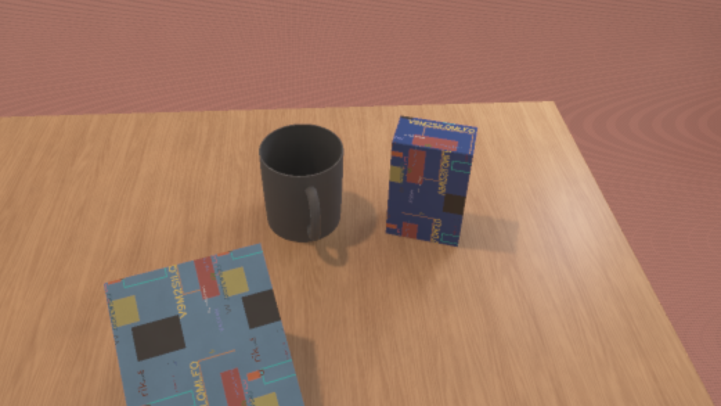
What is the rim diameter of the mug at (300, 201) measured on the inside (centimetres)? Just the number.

8

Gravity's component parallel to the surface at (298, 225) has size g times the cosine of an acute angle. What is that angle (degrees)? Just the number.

2

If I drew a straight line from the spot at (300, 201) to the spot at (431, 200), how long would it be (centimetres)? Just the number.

13

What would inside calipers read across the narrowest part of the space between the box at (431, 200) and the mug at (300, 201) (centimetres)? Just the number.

5

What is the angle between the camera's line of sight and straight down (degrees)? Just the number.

47

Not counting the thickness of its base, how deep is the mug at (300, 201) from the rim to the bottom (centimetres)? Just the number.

8

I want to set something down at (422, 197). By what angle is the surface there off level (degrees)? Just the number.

90

